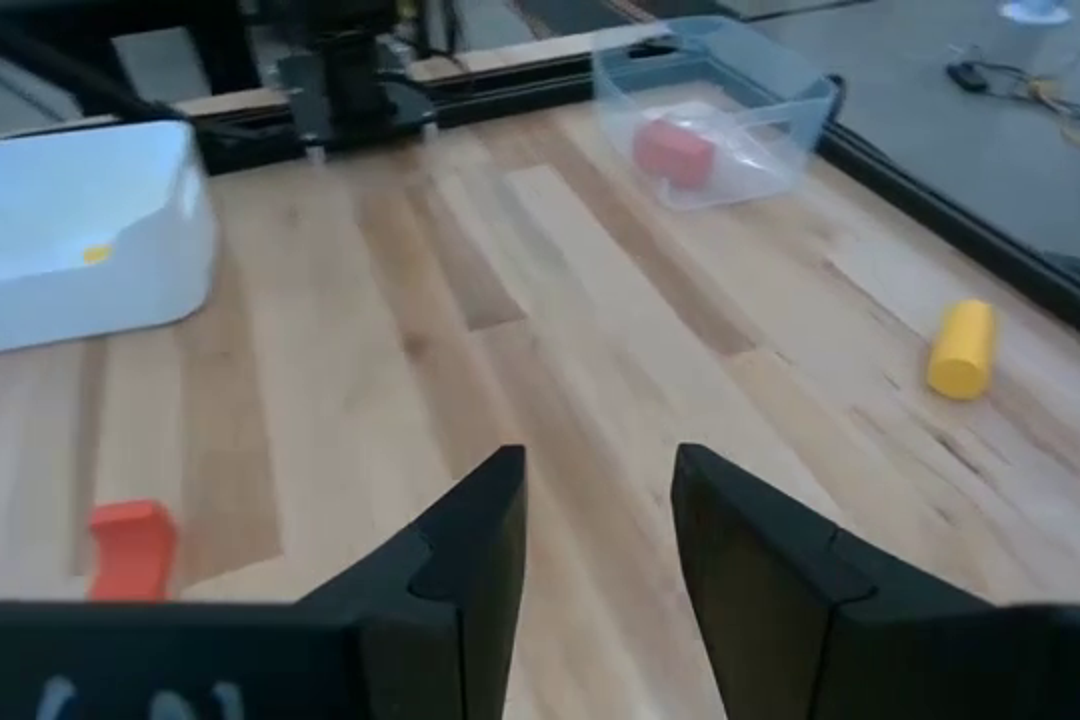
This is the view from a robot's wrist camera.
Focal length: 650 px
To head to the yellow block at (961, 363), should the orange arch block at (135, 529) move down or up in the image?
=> up
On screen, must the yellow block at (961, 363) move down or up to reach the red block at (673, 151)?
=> up
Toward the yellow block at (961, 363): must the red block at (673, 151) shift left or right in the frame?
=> right
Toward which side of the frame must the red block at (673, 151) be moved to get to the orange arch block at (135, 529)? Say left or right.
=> left
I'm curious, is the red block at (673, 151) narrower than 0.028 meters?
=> no
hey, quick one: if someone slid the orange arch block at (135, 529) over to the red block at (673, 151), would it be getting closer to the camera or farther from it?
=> farther
